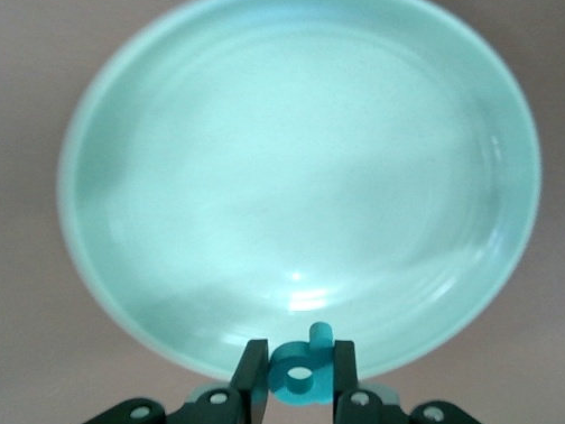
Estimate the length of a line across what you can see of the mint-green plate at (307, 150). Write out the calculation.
Actual span ≈ 21.0 cm
Opposite edges: (59, 178), (538, 174)
Apparent span = √((538 - 59)² + (178 - 174)²) = 479 px
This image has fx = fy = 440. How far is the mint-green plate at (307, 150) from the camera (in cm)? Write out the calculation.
Depth = focal length × actual span / apparent span = 440 × 21.0 / 479 = 19.3 cm
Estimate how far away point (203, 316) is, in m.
0.23
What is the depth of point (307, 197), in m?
0.21
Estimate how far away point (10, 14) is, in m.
0.16
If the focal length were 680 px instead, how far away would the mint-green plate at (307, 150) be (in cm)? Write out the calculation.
Depth = focal length × actual span / apparent span = 680 × 21.0 / 479 = 29.8 cm
